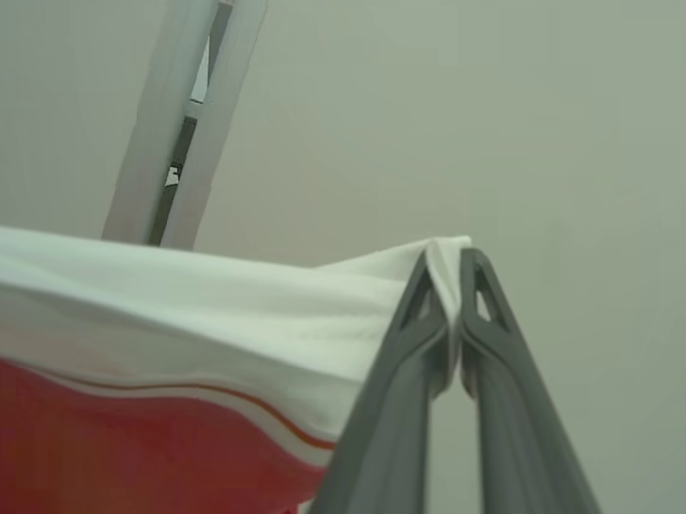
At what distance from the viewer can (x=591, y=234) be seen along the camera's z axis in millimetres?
470

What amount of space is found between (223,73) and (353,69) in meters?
0.133

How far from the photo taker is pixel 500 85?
0.461m

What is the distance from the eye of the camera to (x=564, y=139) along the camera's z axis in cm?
46.1

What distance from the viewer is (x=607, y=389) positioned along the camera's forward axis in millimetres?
489

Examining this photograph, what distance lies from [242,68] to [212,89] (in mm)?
37

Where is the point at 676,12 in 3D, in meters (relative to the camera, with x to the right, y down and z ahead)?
(0.361, -0.268, 0.429)

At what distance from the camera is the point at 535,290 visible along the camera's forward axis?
1.586ft

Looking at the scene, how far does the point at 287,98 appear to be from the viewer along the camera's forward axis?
0.487m

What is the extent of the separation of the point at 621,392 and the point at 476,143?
0.325 metres

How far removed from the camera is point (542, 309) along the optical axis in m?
0.485

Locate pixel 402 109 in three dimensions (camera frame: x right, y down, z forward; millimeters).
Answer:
(61, -154, 476)

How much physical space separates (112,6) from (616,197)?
564 millimetres

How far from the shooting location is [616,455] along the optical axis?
49.6cm

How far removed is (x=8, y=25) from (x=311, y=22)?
30.6 cm

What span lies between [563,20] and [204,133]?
397 millimetres

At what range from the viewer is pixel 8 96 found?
0.521 meters

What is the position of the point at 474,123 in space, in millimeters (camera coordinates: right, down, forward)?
(137, -142, 470)
